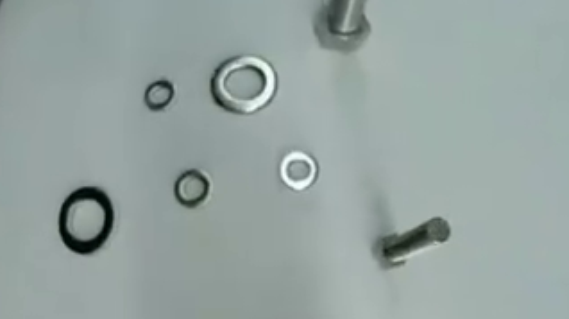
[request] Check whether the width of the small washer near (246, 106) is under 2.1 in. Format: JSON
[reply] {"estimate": true}
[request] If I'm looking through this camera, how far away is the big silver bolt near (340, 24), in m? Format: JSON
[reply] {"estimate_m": 0.19}
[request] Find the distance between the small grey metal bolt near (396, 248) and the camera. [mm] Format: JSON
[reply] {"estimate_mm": 160}
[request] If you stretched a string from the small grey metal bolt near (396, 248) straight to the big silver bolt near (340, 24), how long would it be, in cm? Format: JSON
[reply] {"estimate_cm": 12}
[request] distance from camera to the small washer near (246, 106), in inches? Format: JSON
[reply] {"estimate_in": 8}
